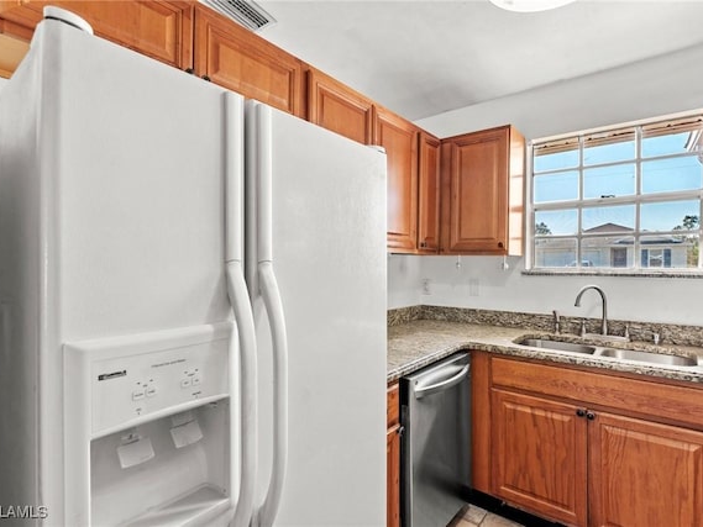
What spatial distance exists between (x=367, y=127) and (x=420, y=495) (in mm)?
1785

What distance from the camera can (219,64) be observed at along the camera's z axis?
134 centimetres

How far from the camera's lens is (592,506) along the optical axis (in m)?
1.81

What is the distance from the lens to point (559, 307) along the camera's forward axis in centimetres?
252

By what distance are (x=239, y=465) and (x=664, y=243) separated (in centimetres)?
264

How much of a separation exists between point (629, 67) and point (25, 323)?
3.08 m

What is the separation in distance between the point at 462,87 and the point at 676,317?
1908 millimetres

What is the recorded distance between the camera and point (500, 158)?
2.48 metres

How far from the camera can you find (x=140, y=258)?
62 cm

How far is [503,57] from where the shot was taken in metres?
2.22

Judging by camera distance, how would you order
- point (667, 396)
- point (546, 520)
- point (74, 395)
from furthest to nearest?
point (546, 520) → point (667, 396) → point (74, 395)

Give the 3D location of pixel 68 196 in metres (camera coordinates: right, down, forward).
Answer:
(-0.40, -0.09, 0.55)

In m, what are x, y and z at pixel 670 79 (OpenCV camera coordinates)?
(1.85, -1.07, 2.21)

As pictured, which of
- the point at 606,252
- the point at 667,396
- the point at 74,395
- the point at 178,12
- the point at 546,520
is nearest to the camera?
the point at 74,395

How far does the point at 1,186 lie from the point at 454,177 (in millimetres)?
2386

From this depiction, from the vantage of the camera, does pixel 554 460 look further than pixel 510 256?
No

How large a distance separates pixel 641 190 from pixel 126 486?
9.48 feet

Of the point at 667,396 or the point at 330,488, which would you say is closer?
the point at 330,488

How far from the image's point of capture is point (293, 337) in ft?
2.82

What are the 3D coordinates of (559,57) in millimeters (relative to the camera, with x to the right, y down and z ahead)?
(1213, -1205, 2228)

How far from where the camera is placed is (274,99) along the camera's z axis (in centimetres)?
154

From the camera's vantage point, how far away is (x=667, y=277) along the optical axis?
7.18ft

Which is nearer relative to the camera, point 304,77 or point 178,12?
point 178,12
